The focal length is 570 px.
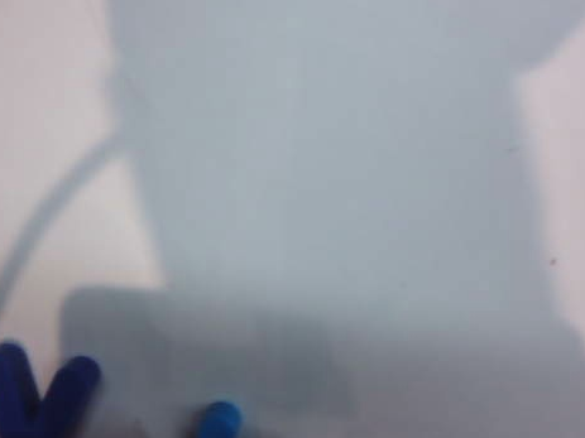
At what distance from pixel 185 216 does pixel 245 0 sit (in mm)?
39

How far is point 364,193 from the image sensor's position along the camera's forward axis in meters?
0.10

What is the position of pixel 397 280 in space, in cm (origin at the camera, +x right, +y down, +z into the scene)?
(1.9, 1.1, 10.3)

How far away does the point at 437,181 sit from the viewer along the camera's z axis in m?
0.10

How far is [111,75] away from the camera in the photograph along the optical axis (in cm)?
10.3

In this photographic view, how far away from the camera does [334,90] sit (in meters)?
0.10

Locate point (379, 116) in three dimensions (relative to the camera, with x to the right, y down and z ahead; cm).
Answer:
(1.5, -1.8, 10.0)

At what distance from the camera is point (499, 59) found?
0.10 metres

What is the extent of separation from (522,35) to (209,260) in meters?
0.07

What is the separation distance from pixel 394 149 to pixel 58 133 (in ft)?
0.20

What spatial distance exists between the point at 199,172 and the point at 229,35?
0.080 feet

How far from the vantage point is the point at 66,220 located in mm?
108

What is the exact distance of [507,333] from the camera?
0.335ft

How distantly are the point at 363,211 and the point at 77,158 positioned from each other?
2.10 inches

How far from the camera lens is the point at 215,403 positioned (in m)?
0.11

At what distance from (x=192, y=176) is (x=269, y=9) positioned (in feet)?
0.10

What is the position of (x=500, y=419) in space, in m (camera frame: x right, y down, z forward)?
(0.037, 0.036, 0.104)

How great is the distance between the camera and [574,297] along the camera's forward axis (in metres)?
0.10
